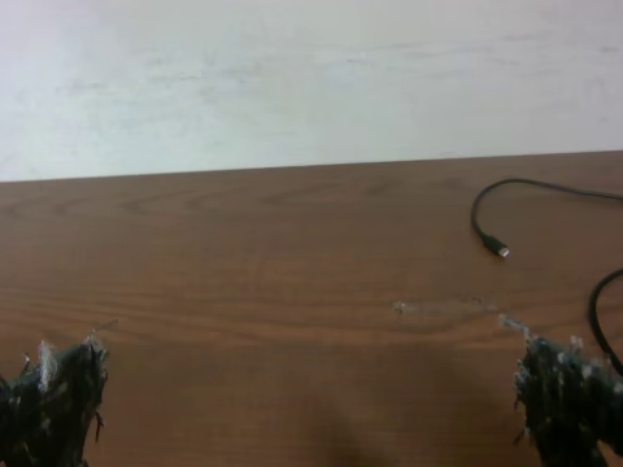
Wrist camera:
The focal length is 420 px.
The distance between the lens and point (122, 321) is 37 centimeters.
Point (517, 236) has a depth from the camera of 42 centimeters.
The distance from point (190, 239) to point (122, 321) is 13 centimeters.
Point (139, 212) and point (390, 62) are 38 centimeters apart.
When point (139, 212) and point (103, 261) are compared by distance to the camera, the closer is point (103, 261).
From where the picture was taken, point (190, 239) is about 48 centimeters away.
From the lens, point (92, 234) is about 51 centimeters away.
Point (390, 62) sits 54 centimeters from the camera.
